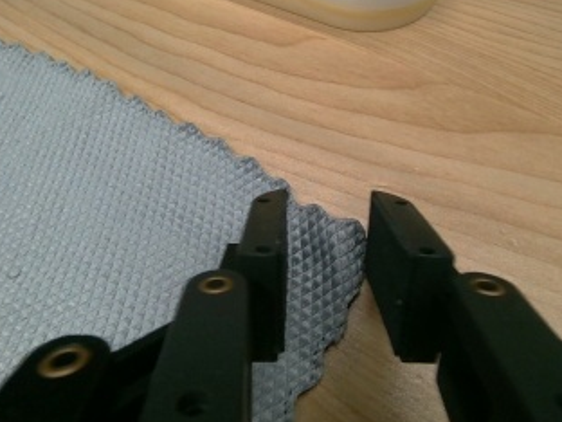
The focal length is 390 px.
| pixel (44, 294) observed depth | 4.0 inches |
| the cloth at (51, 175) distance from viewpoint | 5.2 inches |
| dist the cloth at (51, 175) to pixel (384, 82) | 4.8 inches |
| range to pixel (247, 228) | 3.3 inches |
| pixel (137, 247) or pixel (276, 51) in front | pixel (137, 247) |
